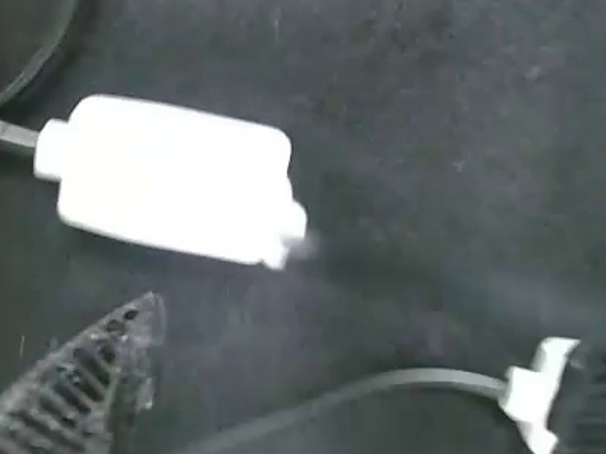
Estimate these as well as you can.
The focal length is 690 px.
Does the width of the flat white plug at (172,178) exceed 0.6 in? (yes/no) Yes
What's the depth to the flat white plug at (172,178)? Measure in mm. It's roughly 152 mm from the lens.
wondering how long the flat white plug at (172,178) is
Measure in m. Looks like 0.063 m.
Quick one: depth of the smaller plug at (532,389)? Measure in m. That's 0.168 m.
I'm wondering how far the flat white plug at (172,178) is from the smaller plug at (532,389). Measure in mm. Straight line: 101 mm.
